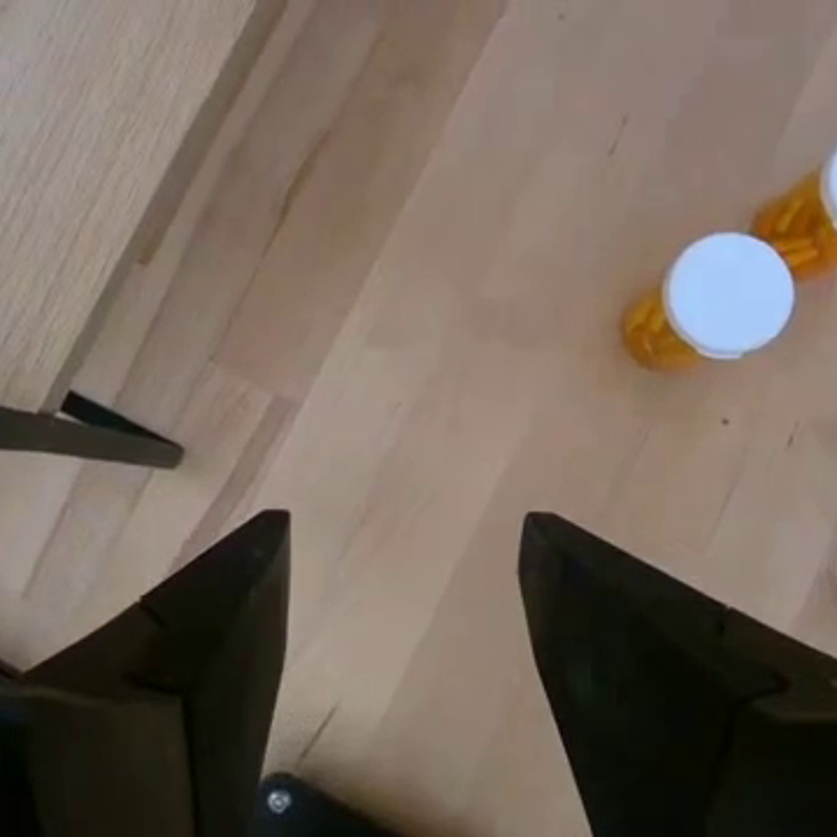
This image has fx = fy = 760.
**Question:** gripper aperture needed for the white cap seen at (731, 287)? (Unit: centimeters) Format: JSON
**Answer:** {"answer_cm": 4.3}

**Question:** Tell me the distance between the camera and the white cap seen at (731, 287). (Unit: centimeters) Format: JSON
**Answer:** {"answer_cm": 26.5}

